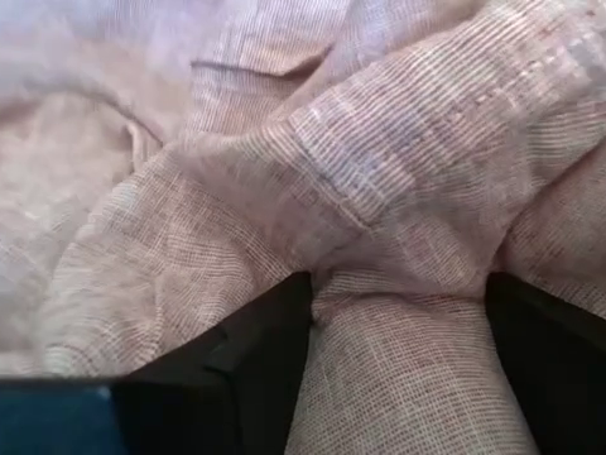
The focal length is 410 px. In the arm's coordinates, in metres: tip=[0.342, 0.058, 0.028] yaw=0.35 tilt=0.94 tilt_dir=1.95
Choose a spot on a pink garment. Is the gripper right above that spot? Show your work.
Pink garment: at (397, 253)
Spot straight below the gripper: (404, 297)
Error right in the picture ≈ -0.002 m
Error up in the picture ≈ 0.000 m
Picture right, in the arm's axes = (cos(yaw), sin(yaw)) = (cos(0.35), sin(0.35)) = (0.939, 0.343)
Picture up, in the arm's axes = (-sin(yaw), cos(yaw)) = (-0.343, 0.939)
Move = error right × picture right + error up × picture up = -0.002 × (0.939, 0.343) + 0.000 × (-0.343, 0.939) = (-0.002, -0.001) m
Target = tip + move = (0.342, 0.058) + (-0.002, -0.001) = (0.340, 0.057) m
Length of the move = √((-0.002)² + (-0.001)²) = 0.002 m
Lined up (within 0.02 m)? 0.002 < 0.02, so yes
